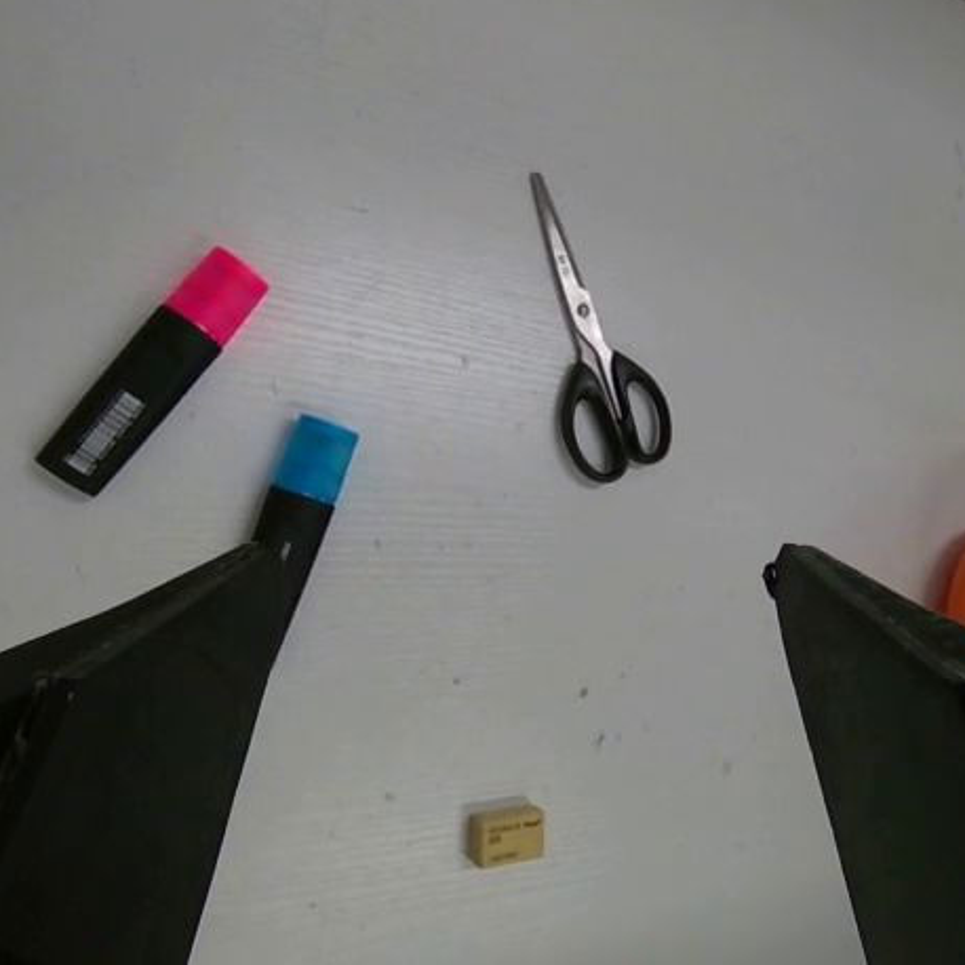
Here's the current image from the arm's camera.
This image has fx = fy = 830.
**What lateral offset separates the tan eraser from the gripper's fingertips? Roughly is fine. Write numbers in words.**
two centimetres left

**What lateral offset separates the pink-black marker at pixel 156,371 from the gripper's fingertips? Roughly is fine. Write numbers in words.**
fourteen centimetres left

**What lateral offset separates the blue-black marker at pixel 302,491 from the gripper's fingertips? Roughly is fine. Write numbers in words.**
ten centimetres left

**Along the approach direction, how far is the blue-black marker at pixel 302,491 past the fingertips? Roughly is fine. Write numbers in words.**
twelve centimetres

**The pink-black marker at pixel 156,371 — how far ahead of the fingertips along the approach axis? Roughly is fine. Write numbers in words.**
fourteen centimetres

